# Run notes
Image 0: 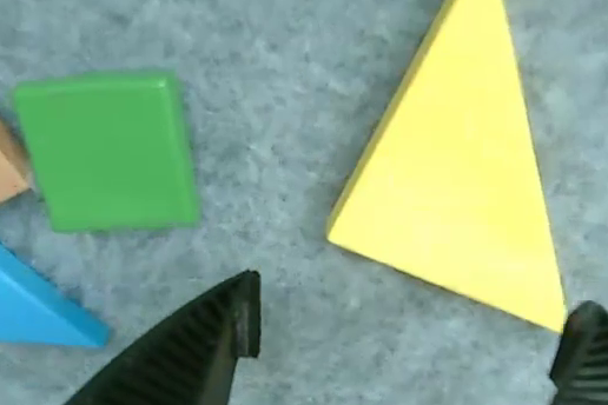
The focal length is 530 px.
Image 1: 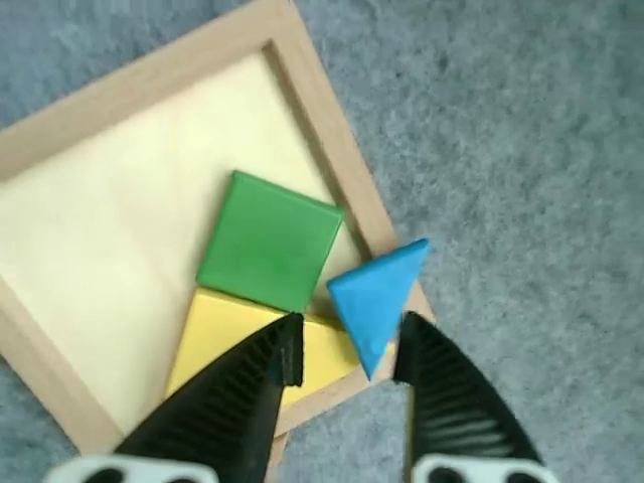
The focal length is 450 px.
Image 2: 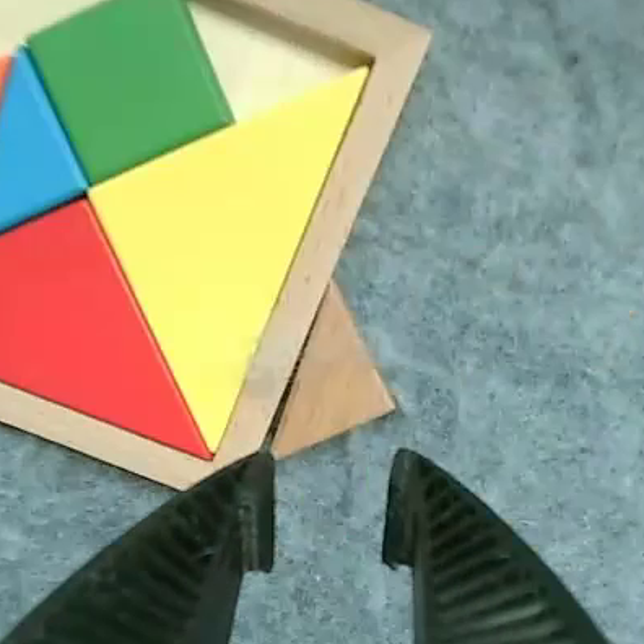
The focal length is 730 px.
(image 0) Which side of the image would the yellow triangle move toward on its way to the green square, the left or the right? left
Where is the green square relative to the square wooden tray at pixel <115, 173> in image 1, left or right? right
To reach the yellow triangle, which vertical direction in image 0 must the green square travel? down
